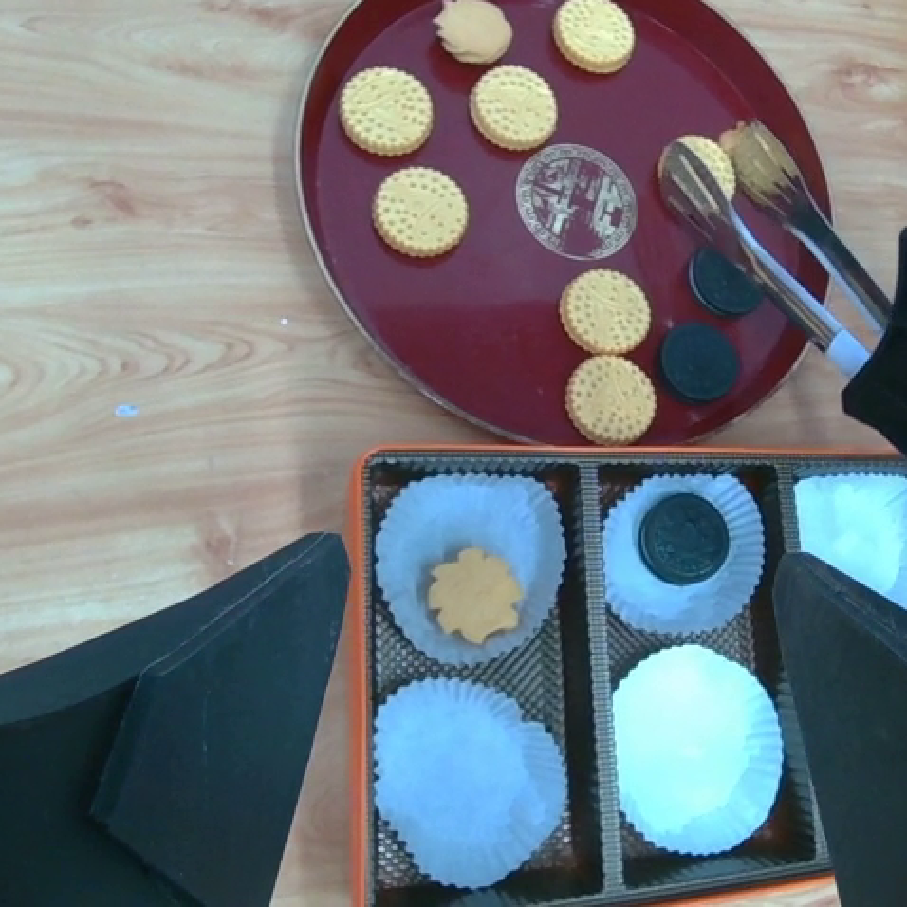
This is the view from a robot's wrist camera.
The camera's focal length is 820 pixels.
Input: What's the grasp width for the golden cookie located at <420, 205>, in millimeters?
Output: Probably around 48 mm.
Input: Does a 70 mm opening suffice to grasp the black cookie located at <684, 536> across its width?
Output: Yes
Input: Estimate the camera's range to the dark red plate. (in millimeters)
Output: Roughly 423 mm.
